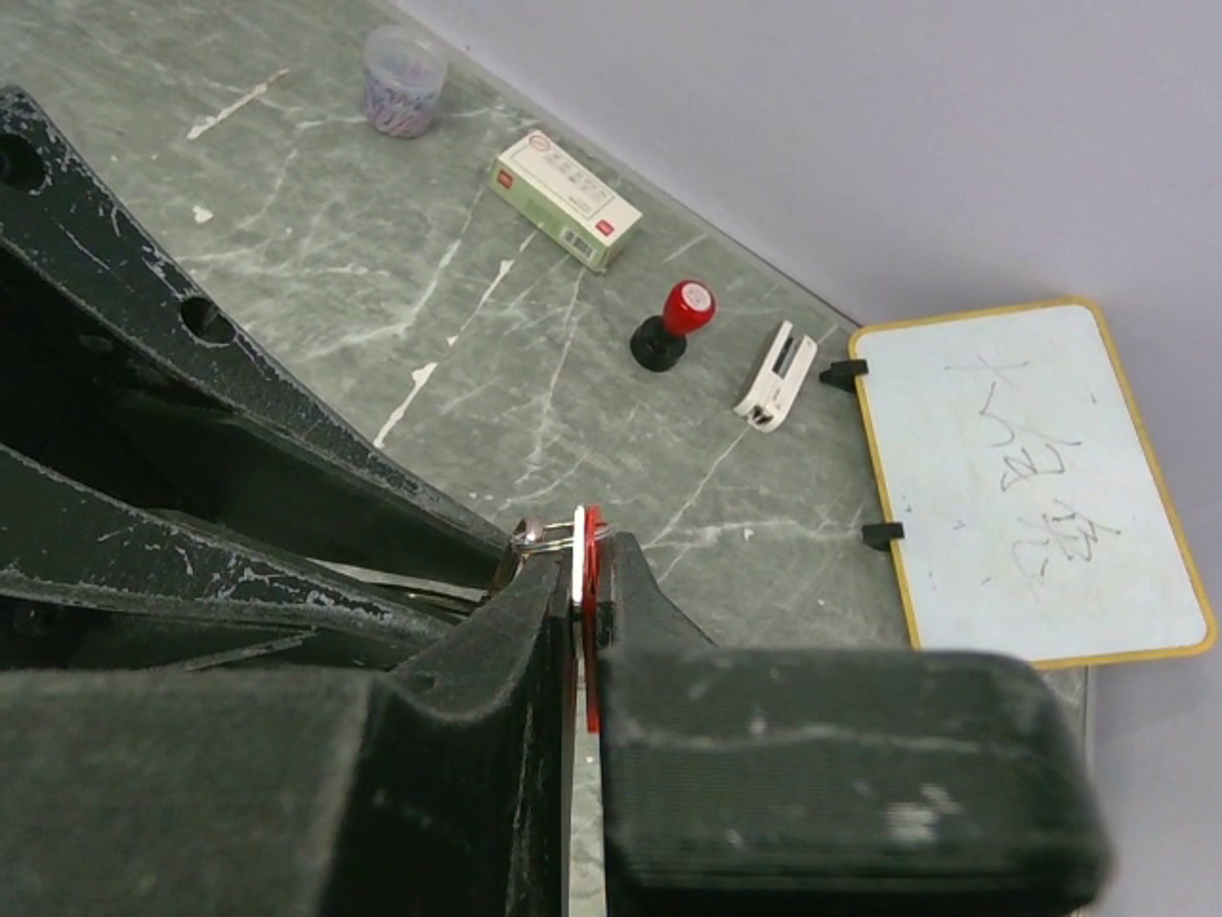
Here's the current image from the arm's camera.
The breadth of the white clip @ (787,354) is about 1.6 in.
